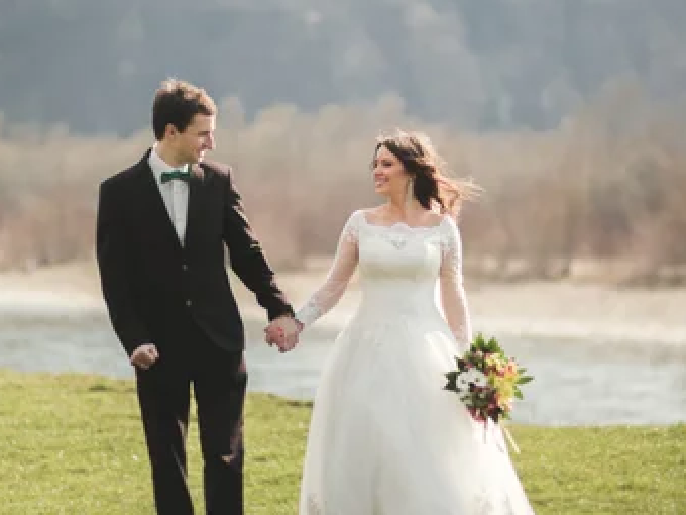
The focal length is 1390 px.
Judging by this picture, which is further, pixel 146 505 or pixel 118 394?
pixel 118 394

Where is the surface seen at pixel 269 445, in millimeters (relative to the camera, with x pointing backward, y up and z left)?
(-15030, -2033, 799)

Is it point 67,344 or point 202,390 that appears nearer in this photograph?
point 202,390

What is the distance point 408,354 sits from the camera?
28.2 ft

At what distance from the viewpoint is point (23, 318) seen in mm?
58349

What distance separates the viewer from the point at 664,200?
66.4 metres

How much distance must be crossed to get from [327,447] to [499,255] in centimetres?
5657

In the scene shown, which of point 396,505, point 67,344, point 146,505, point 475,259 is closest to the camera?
point 396,505

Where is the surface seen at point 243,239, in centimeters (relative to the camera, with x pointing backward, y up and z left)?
(-866, 11, 62)

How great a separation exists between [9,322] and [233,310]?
48.4m

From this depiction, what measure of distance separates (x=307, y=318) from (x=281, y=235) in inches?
2471

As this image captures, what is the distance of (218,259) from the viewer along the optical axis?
858cm

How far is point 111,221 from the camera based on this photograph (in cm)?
831

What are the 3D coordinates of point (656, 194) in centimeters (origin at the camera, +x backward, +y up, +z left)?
(-6826, 306, -1534)

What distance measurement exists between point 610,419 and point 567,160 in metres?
47.1

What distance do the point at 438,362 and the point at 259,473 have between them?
521 cm

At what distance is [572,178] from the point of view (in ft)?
228

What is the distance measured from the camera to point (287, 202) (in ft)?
243

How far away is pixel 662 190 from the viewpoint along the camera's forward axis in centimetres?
6814

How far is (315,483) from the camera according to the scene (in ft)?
28.3

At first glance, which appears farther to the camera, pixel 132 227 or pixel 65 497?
pixel 65 497

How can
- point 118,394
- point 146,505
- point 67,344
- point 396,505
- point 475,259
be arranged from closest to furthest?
point 396,505 → point 146,505 → point 118,394 → point 67,344 → point 475,259

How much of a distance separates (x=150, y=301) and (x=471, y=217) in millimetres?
60714
